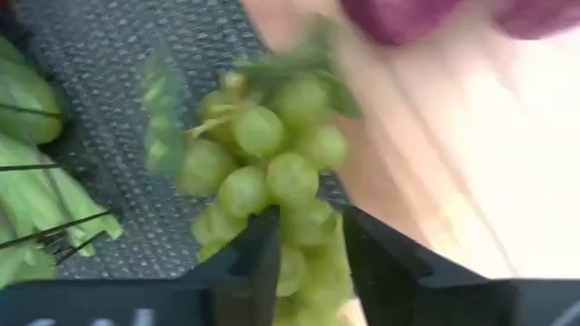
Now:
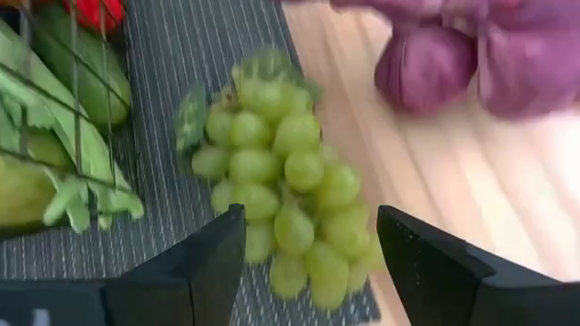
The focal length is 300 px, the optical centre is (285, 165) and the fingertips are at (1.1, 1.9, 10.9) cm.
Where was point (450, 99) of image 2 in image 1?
[444, 20]
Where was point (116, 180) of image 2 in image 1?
[75, 212]
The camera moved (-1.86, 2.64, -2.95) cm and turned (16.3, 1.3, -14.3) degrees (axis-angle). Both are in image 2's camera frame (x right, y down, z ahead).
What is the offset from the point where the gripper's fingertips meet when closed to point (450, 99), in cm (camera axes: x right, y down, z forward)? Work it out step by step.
In image 1: (444, 20)
Lens distortion: small
With the camera's turn undone = (444, 20) rotated by (-16.3, -1.3, 14.3) degrees = (443, 153)
Shift in y = 153 − 99 = 54 px
Pixels from centre = 153 − 165 = -12 px
Depth = (focal length × move down − pixels from centre × move ahead) ÷ shift = (300 × 2.64 − (-12) × (-2.95)) ÷ 54 = (792 − 35.4) ÷ 54 = 756.6 ÷ 54 = 14.0 cm
Right of the camera = (x − centre x) × depth ÷ focal length = (450 − 285) × 14.0 ÷ 300 = 7.7 cm
Down from the camera = (y − centre y) × depth ÷ focal length = (99 − 165) × 14.0 ÷ 300 = -3.1 cm
From the fingertips = (right, down, depth) − fingertips = (7.7, -3.1, 14.0) − (1.1, 1.9, 10.9) = (6.6, -5.0, 3.1) cm
Between the fingers? no
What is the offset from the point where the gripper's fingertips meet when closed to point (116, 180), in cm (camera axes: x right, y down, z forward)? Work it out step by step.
In image 1: (75, 212)
Lens distortion: small
With the camera's turn undone = (75, 212) rotated by (-16.3, -1.3, 14.3) degrees = (34, 245)
Shift in x = 34 − 116 = -82 px
Pixels from centre = 34 − 285 = -251 px
Depth = (focal length × move right − pixels from centre × move ahead) ÷ shift = (300 × (-1.86) − (-251) × (-2.95)) ÷ (-82) = (-558 − 740.45) ÷ (-82) = -1298.45 ÷ (-82) = 15.8 cm
Right of the camera = (x − centre x) × depth ÷ focal length = (116 − 285) × 15.8 ÷ 300 = -8.9 cm
Down from the camera = (y − centre y) × depth ÷ focal length = (180 − 165) × 15.8 ÷ 300 = 0.8 cm
From the fingertips = (right, down, depth) − fingertips = (-8.9, 0.8, 15.8) − (1.1, 1.9, 10.9) = (-10.0, -1.1, 4.9) cm
Between the fingers? no
